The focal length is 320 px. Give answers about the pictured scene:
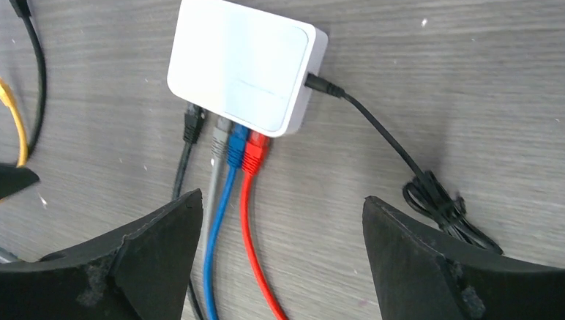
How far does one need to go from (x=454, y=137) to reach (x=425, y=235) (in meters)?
0.103

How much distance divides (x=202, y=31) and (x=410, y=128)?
14.8cm

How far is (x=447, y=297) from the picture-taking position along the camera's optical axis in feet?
0.228

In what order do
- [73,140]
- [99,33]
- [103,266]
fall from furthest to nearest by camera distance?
[73,140] > [99,33] > [103,266]

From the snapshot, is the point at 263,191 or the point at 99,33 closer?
the point at 263,191

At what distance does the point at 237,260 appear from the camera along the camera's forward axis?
0.842 ft

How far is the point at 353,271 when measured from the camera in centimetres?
21.2

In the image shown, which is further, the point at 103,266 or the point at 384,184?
the point at 384,184

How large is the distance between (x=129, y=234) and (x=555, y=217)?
0.194 meters

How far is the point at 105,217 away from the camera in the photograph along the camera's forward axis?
1.090 ft

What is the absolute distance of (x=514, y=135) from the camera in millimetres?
160

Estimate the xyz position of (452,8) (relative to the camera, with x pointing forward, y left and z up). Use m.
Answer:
(0.165, -0.089, 0.079)

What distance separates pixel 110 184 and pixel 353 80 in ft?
0.858

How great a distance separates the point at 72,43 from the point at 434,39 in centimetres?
32.7

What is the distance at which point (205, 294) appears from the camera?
0.878ft

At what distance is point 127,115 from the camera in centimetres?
29.2

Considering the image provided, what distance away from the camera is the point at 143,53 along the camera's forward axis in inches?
10.70

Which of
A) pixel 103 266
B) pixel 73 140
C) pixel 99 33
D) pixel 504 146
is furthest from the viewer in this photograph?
pixel 73 140

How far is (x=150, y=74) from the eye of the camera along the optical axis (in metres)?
0.271

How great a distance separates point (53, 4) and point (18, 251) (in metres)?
0.336

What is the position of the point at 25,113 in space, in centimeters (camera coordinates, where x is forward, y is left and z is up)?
(37.4, 30.4, 5.4)

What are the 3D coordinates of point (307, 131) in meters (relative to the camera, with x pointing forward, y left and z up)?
(0.212, -0.017, 0.019)

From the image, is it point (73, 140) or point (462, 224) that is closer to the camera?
point (462, 224)
